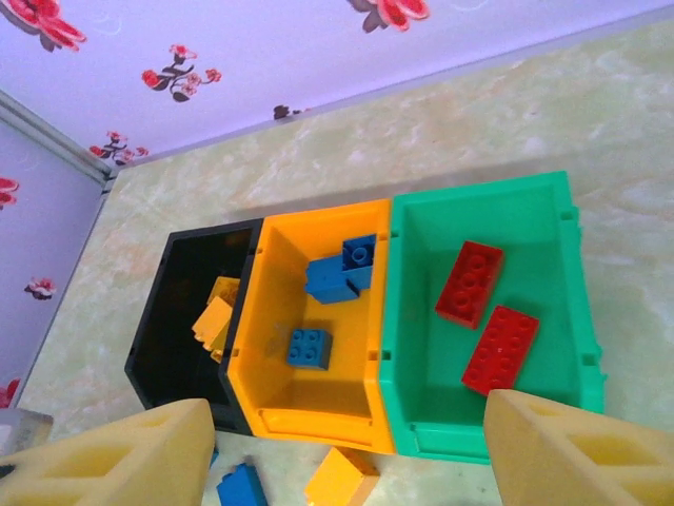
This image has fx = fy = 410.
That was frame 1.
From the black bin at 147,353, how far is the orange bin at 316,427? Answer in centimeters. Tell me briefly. Around 18.0 cm.
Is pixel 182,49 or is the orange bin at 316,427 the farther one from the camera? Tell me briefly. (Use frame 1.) Pixel 182,49 is the farther one.
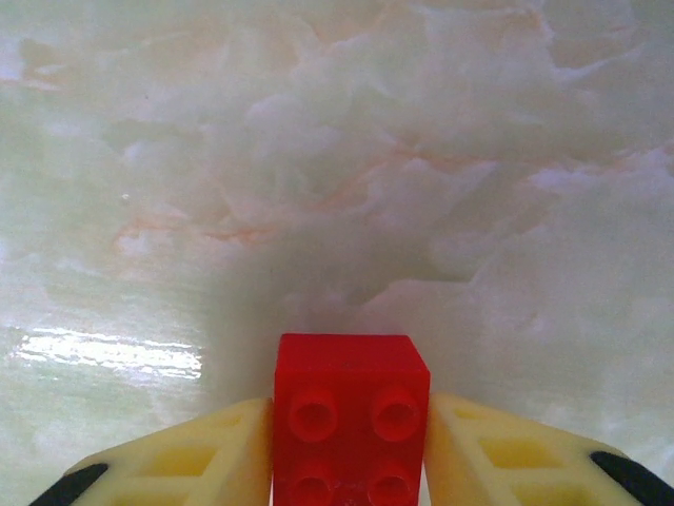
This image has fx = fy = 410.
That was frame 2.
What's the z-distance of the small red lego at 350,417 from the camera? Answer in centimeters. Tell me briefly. That's 8.4 cm.
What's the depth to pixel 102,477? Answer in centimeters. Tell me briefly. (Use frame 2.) I'd estimate 6.1 cm.
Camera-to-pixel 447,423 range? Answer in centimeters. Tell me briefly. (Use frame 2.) 7.6 cm or so.
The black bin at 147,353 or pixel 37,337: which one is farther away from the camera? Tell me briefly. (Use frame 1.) The more distant is pixel 37,337.
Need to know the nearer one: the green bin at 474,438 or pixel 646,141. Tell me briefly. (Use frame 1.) Pretty sure it's the green bin at 474,438.
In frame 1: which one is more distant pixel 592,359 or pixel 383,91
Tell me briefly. I'd go with pixel 383,91.
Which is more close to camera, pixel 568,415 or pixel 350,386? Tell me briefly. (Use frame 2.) Pixel 350,386 is closer to the camera.
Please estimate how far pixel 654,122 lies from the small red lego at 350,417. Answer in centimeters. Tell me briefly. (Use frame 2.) They're about 9.8 cm apart.
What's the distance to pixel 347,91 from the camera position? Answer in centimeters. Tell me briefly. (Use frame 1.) That's 53.7 cm.
